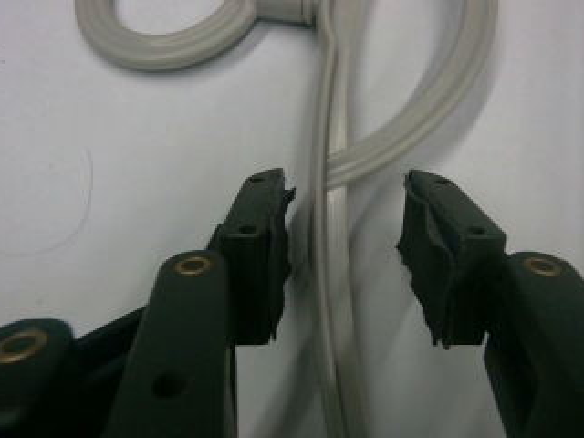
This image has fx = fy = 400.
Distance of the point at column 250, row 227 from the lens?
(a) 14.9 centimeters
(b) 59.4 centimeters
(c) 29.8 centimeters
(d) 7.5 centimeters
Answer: d
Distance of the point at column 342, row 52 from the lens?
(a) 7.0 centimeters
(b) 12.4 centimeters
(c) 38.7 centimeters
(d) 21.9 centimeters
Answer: b
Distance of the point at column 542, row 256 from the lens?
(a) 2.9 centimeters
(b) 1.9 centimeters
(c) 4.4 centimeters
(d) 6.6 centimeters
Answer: d
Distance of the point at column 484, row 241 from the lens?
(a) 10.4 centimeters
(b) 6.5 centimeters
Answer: b
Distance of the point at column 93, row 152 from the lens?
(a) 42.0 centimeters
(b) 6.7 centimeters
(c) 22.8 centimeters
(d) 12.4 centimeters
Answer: d
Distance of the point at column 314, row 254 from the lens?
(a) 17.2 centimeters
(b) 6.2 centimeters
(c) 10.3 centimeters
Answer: c
